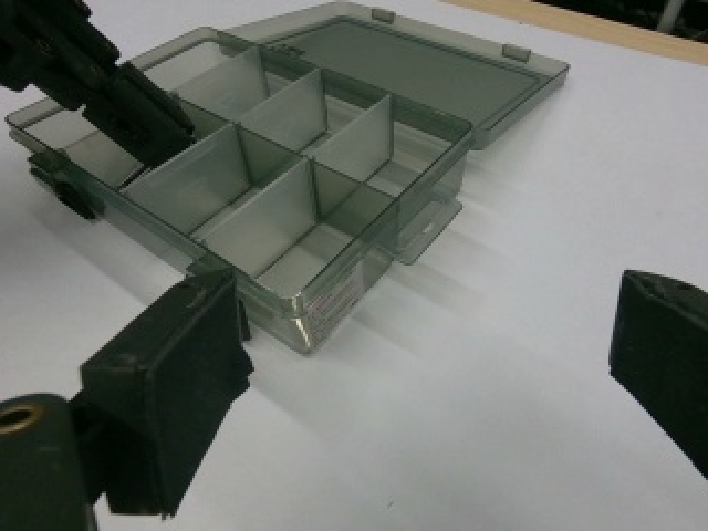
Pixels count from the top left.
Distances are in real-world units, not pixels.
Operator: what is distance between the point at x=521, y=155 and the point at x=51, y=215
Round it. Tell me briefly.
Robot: About 10in apart.
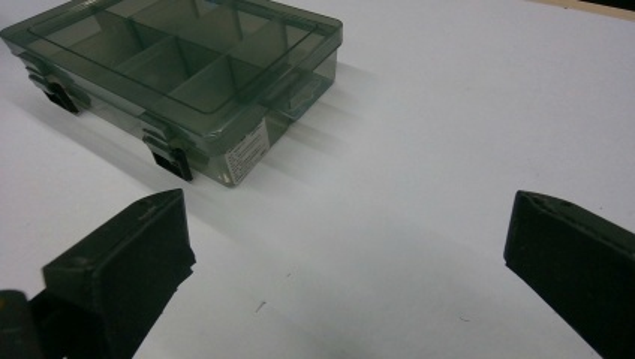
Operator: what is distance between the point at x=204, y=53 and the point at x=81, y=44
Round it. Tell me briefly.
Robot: About 3in apart.
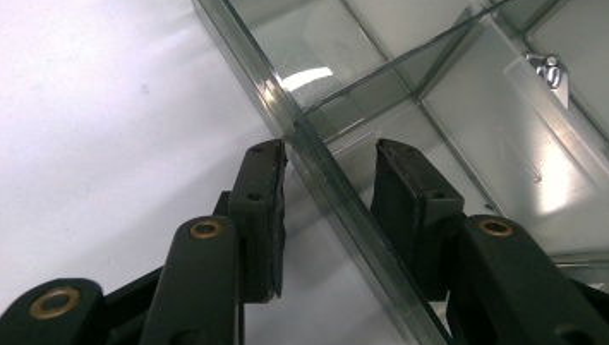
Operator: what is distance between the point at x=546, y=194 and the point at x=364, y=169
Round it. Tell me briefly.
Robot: About 2in apart.
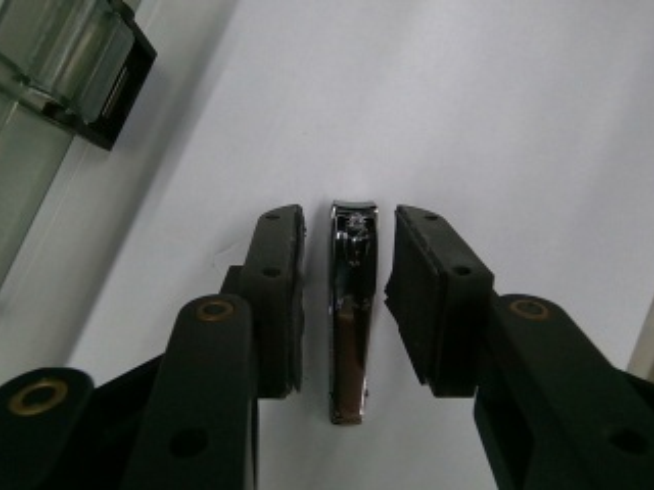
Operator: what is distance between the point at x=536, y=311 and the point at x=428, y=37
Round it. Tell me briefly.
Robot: About 3in apart.
